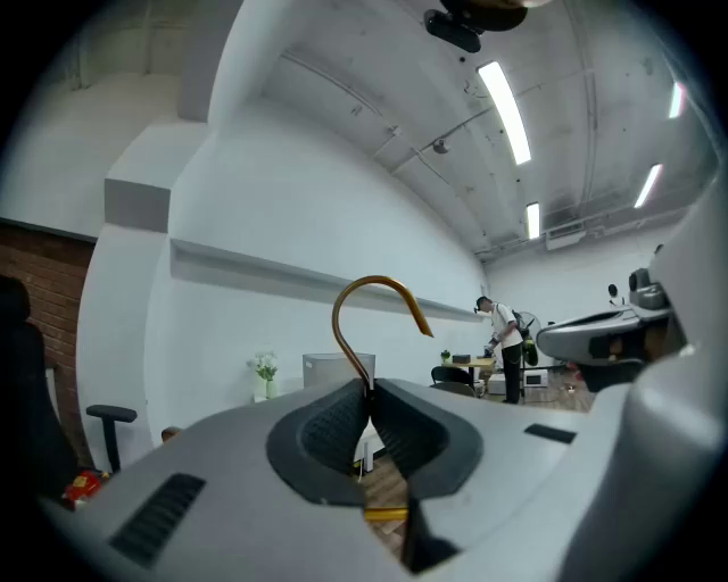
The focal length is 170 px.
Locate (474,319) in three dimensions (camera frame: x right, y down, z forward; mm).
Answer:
(2389, 655, 3364)

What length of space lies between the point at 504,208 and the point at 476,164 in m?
1.41

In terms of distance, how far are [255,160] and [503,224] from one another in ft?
15.04

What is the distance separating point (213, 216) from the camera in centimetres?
67.4

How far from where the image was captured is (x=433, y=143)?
1467mm

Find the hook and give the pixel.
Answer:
(381, 280)

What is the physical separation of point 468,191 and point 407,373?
3035 mm

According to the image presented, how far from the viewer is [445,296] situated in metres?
2.15

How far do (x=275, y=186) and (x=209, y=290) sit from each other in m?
0.75

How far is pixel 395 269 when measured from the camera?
1550 millimetres

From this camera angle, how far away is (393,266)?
1.54 meters

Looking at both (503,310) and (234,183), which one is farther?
(503,310)

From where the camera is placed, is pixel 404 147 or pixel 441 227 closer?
pixel 404 147

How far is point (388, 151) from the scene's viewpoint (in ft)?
5.76

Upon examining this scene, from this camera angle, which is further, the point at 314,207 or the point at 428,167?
the point at 428,167

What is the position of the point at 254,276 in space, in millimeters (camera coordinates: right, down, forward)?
(-664, -80, 915)

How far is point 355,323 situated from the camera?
132.7 cm

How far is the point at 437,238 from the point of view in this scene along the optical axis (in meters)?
2.48
